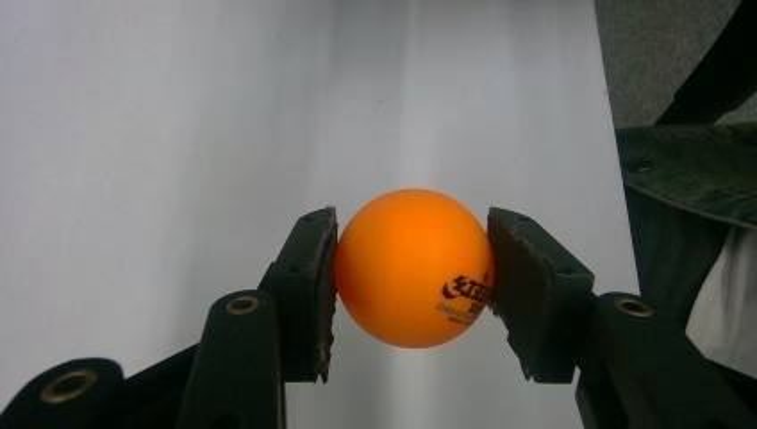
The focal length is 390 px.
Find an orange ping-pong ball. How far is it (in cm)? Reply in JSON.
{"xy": [413, 267], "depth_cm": 7.7}
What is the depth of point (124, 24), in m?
0.234
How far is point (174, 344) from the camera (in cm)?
18.4
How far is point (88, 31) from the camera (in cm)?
23.3
